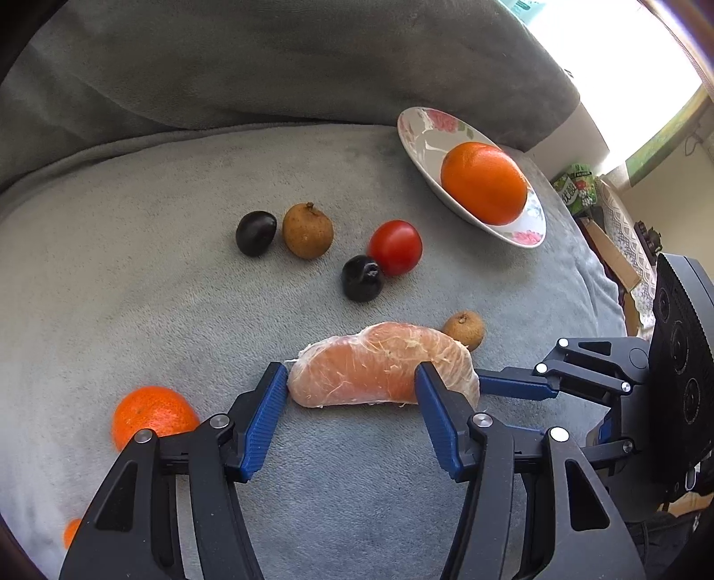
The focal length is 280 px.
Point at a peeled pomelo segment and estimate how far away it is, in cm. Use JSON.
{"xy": [370, 367], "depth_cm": 11.9}
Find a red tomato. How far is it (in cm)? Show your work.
Position in the image: (395, 244)
Edges: (379, 226), (413, 268)
Size in the image = √((413 − 379)² + (268 − 226)²) = 54 px
True size ≈ 3.1 cm
Distance from the camera = focal length × true size / size in the image = 280 × 3.1 / 54 = 16.1 cm
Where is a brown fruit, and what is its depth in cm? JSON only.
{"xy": [308, 232], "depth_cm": 13.4}
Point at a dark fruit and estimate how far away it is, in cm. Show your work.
Position in the image: (363, 276)
Edges: (351, 258), (371, 299)
Size in the image = √((371 − 351)² + (299 − 258)²) = 46 px
True size ≈ 2.4 cm
Distance from the camera = focal length × true size / size in the image = 280 × 2.4 / 46 = 14.6 cm
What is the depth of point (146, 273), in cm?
11.5
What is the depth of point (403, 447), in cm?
12.6
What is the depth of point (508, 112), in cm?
27.6
